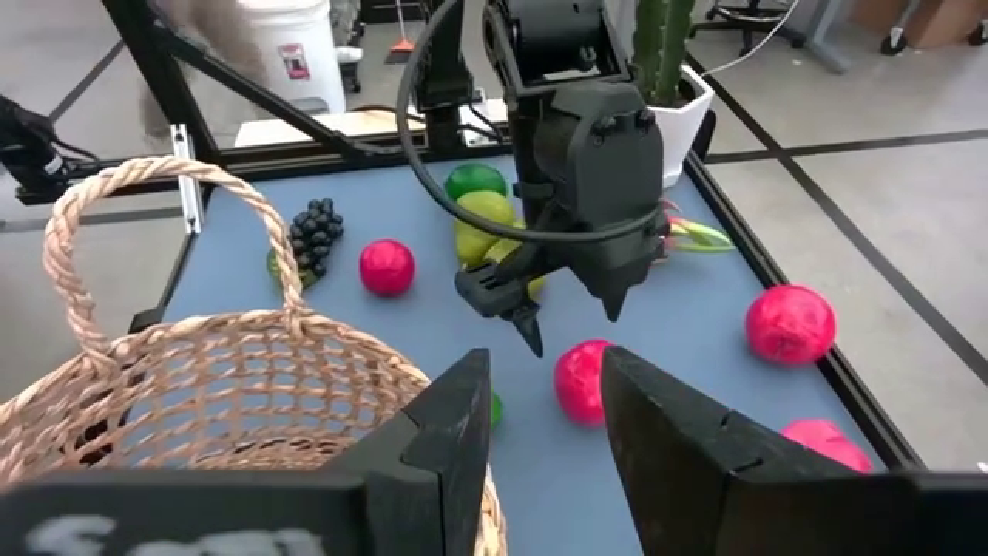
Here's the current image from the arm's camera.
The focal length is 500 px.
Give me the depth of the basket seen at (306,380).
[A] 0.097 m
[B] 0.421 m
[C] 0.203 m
B
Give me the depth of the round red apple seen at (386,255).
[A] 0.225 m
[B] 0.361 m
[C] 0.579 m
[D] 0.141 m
C
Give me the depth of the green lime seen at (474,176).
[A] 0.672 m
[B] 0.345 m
A
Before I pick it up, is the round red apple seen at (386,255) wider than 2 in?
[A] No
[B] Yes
B
